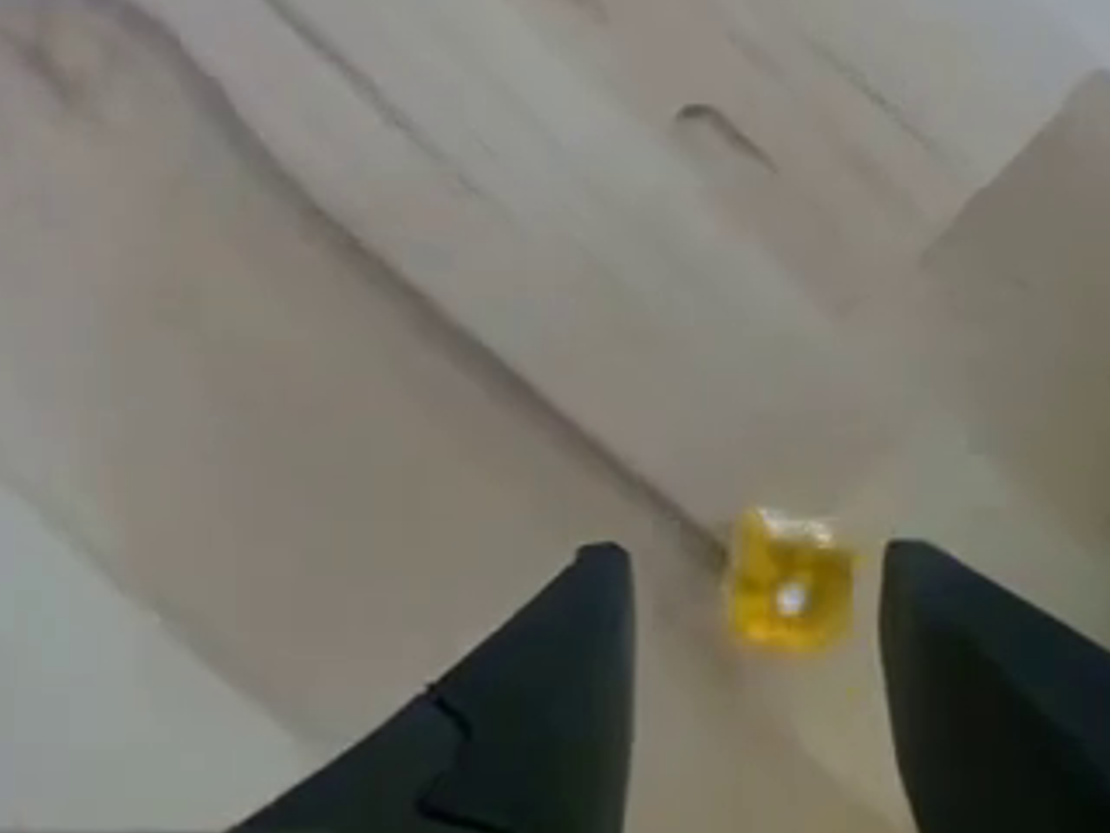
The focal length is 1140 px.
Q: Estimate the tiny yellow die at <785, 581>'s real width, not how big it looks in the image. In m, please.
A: 0.016
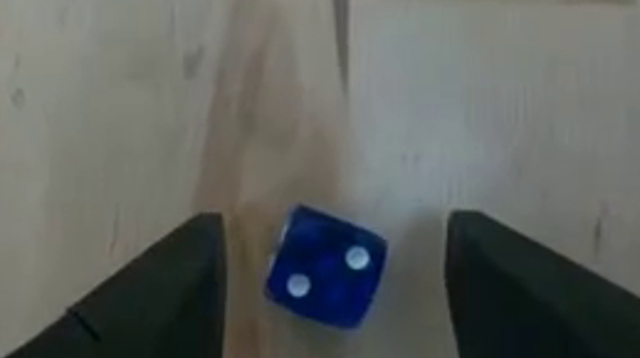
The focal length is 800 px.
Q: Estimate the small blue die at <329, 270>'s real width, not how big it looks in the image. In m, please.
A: 0.015
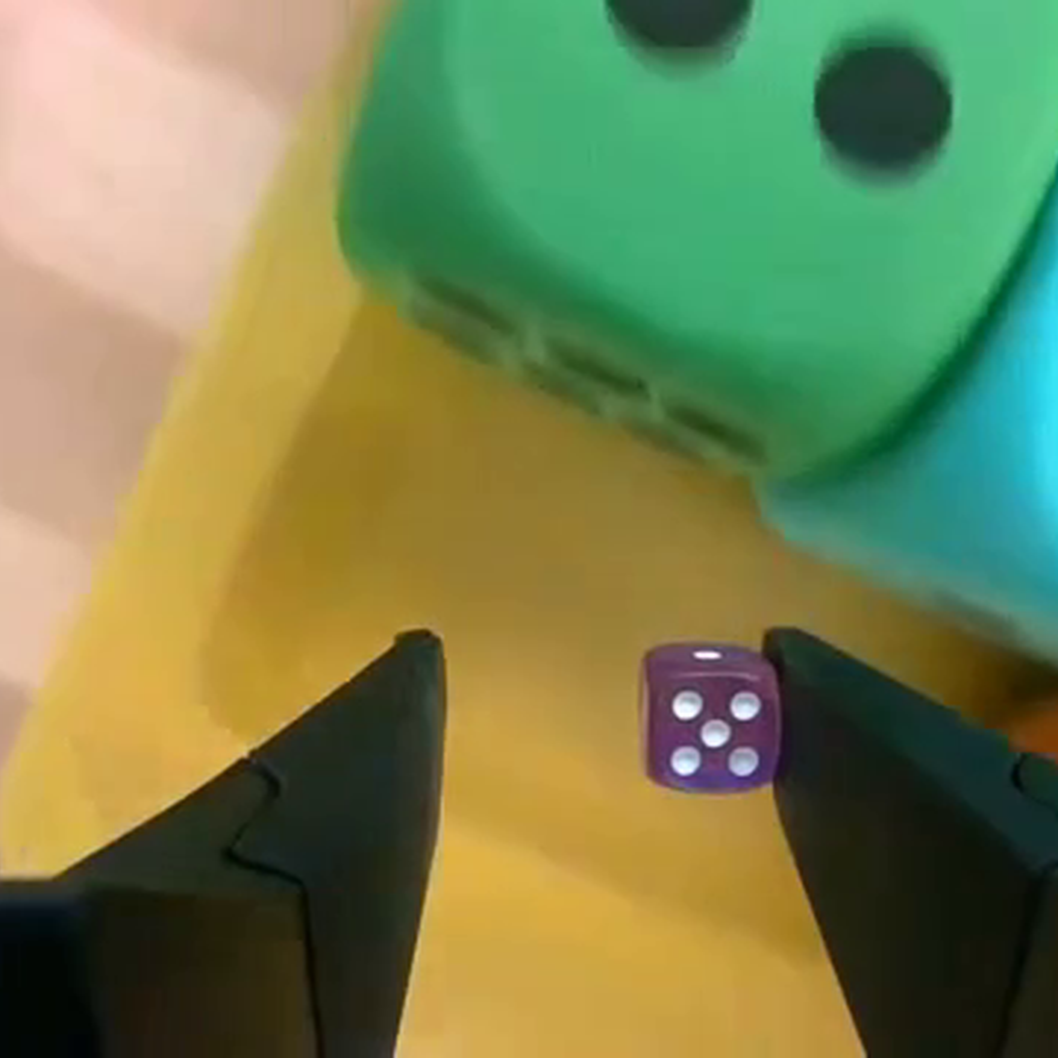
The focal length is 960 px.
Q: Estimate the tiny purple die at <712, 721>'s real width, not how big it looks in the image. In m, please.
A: 0.014
